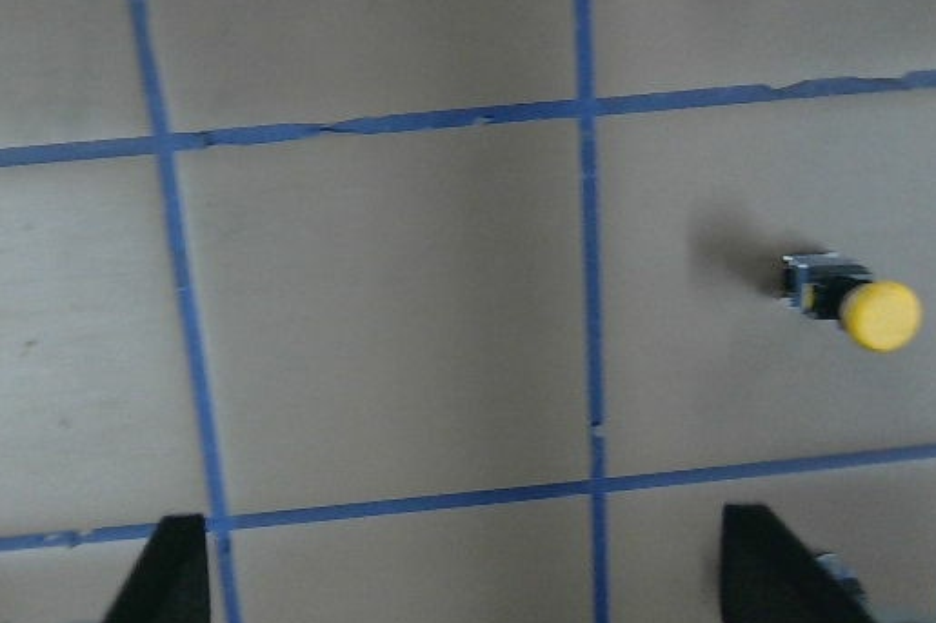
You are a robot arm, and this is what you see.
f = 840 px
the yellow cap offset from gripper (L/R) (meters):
right by 0.240
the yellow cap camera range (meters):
0.439
